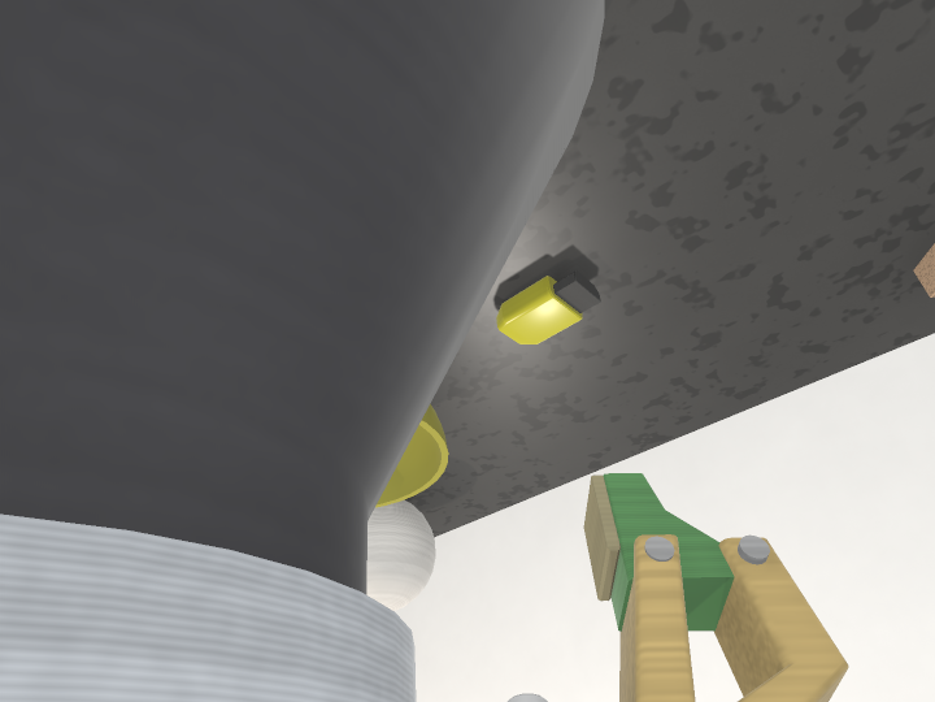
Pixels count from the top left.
Compared with the fingertips, the ball sits off to the side by 2.4cm left.
The plug is located 14.6cm from the end effector's fingertips.
The ball lies ahead of the gripper tips, along the gripper axis, by 14.7cm.
To be in line with the point at column 907, row 0, the fingertips should slide 13.2cm right.
To line the gripper up with the point at column 704, row 242, it needs to move 10.2cm right.
From where the picture was taken, the point at column 907, row 0 is about 18.4cm away.
The point at column 688, row 300 lies to the gripper's right.
To be level with the point at column 704, row 242, the gripper must still advance 14.1cm.
